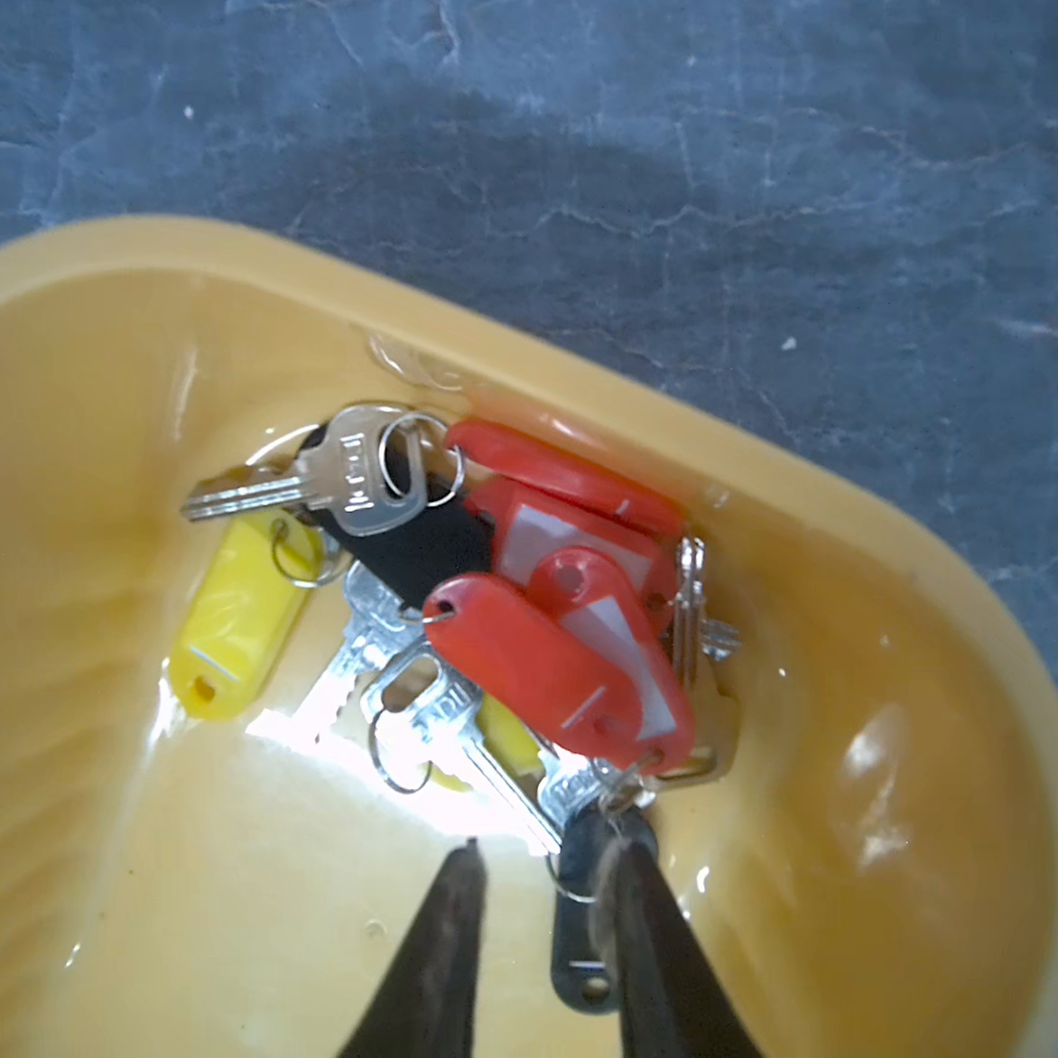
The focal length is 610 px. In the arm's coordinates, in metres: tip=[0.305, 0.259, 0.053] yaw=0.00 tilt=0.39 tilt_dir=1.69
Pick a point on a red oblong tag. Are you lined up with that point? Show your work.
Red oblong tag: at (496, 638)
Spot straight below the gripper: (559, 755)
Offset right in the picture ≈ -0.011 m
Offset up in the picture ≈ 0.026 m
Picture right, in the arm's axes = (cos(yaw), sin(yaw)) = (cos(0.00), sin(0.00)) = (1.000, 0.000)
Picture up, in the arm's axes = (-sin(yaw), cos(yaw)) = (0.000, 1.000)
Move = offset right × picture right + offset up × picture up = -0.011 × (1.000, 0.000) + 0.026 × (0.000, 1.000) = (-0.011, 0.026) m
Goal = tip + move = (0.305, 0.259) + (-0.011, 0.026) = (0.294, 0.285) m
Length of the move = √((-0.011)² + 0.026²) = 0.028 m
Lined up (within 0.02 m)? 0.028 ≥ 0.02, so no
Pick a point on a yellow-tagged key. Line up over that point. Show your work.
Yellow-tagged key: at (244, 608)
Spot straight below the gripper: (559, 755)
Offset right in the picture ≈ -0.068 m
Offset up in the picture ≈ 0.028 m
Picture right, in the arm's axes = (cos(yaw), sin(yaw)) = (cos(0.00), sin(0.00)) = (1.000, 0.000)
Picture up, in the arm's axes = (-sin(yaw), cos(yaw)) = (0.000, 1.000)
Move = offset right × picture right + offset up × picture up = -0.068 × (1.000, 0.000) + 0.028 × (0.000, 1.000) = (-0.068, 0.028) m
Goal = tip + move = (0.305, 0.259) + (-0.068, 0.028) = (0.237, 0.287) m
Length of the move = √((-0.068)² + 0.028²) = 0.074 m
Lined up already (within 0.02 m)? 0.074 ≥ 0.02, so no
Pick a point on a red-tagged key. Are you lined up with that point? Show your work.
Red-tagged key: at (580, 589)
Spot straight below the gripper: (559, 755)
Offset right in the picture ≈ 0.005 m
Offset up in the picture ≈ 0.035 m
Picture right, in the arm's axes = (cos(yaw), sin(yaw)) = (cos(0.00), sin(0.00)) = (1.000, 0.000)
Picture up, in the arm's axes = (-sin(yaw), cos(yaw)) = (0.000, 1.000)
Move = offset right × picture right + offset up × picture up = 0.005 × (1.000, 0.000) + 0.035 × (0.000, 1.000) = (0.005, 0.035) m
Goal = tip + move = (0.305, 0.259) + (0.005, 0.035) = (0.310, 0.294) m
Length of the move = √(0.005² + 0.035²) = 0.035 m
Lined up (within 0.02 m)? 0.035 ≥ 0.02, so no
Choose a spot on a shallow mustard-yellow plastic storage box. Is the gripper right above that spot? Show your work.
Shallow mustard-yellow plastic storage box: at (15, 864)
Spot straight below the gripper: (559, 755)
Offset right in the picture ≈ -0.110 m
Offset up in the picture ≈ -0.018 m
Picture right, in the arm's axes = (cos(yaw), sin(yaw)) = (cos(0.00), sin(0.00)) = (1.000, 0.000)
Picture up, in the arm's axes = (-sin(yaw), cos(yaw)) = (0.000, 1.000)
Move = offset right × picture right + offset up × picture up = -0.110 × (1.000, 0.000) + (-0.018) × (0.000, 1.000) = (-0.110, -0.018) m
Goal = tip + move = (0.305, 0.259) + (-0.110, -0.018) = (0.195, 0.241) m
Length of the move = √((-0.110)² + (-0.018)²) = 0.111 m
Lined up (within 0.02 m)? 0.111 ≥ 0.02, so no
